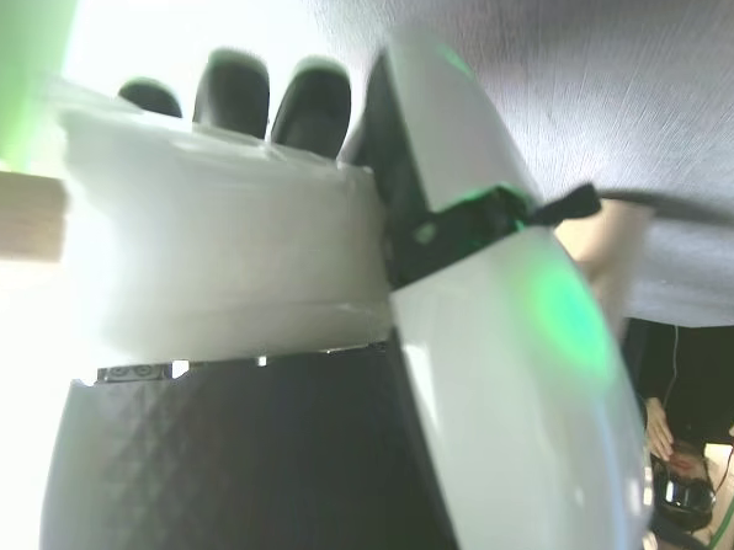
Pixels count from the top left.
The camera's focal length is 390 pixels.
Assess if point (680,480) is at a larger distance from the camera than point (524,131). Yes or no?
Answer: yes
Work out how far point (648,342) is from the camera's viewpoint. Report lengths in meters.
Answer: 0.987 metres
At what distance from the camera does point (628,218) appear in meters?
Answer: 0.158 metres
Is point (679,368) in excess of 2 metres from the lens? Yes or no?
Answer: no
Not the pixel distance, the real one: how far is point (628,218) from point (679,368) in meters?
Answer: 1.159 metres
